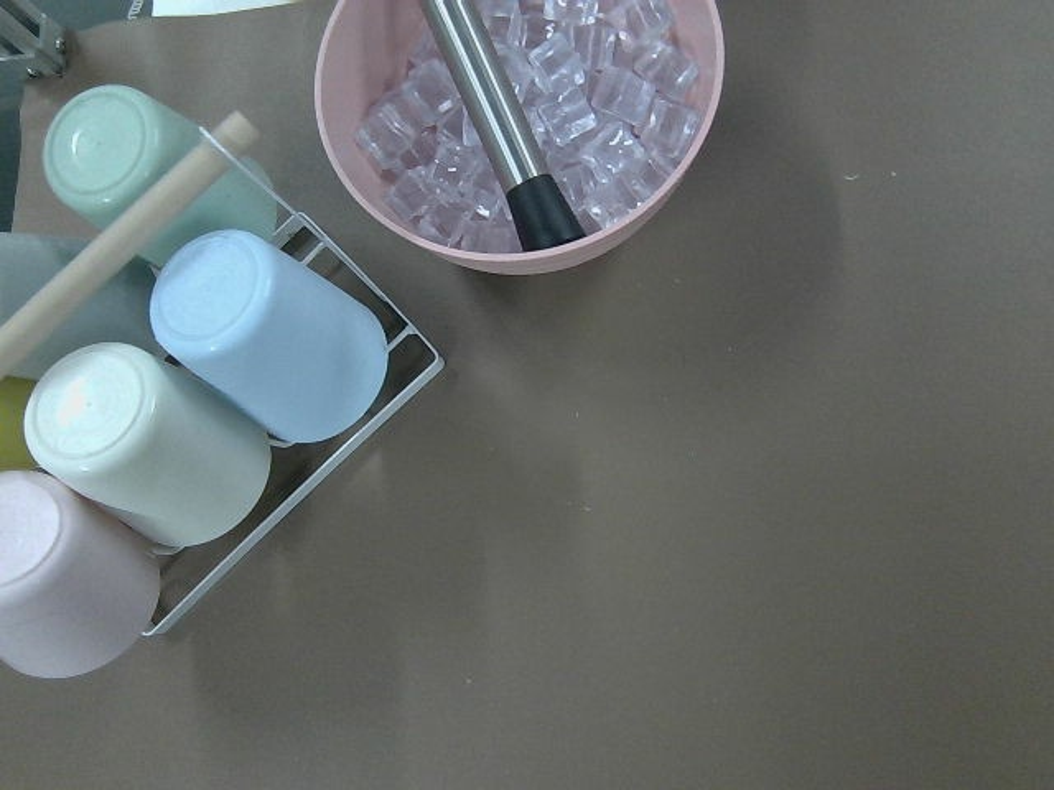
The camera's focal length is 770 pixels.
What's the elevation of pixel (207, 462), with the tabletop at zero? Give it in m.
0.119 m
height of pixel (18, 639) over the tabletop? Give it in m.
0.131 m
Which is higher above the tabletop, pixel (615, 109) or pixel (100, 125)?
pixel (100, 125)
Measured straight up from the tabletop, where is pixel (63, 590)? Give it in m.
0.136 m
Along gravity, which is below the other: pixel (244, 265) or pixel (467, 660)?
pixel (467, 660)
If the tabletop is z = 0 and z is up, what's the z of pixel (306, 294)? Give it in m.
0.130 m
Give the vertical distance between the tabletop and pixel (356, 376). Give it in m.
0.093 m
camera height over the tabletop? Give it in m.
0.425 m
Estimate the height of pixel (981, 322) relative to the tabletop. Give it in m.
0.000 m
